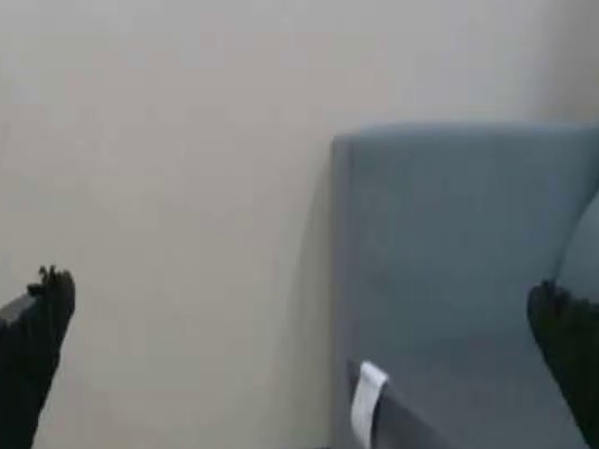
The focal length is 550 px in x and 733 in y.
point (342, 228) depth = 106.1 centimetres.
estimated depth of point (244, 94) = 110.1 centimetres.
point (431, 233) camera range = 103.6 centimetres.
viewer distance to point (95, 213) = 104.2 centimetres.
point (244, 94) to point (342, 228) straight line = 28.0 centimetres.
sensor-to-point (384, 254) distance = 102.4 centimetres.
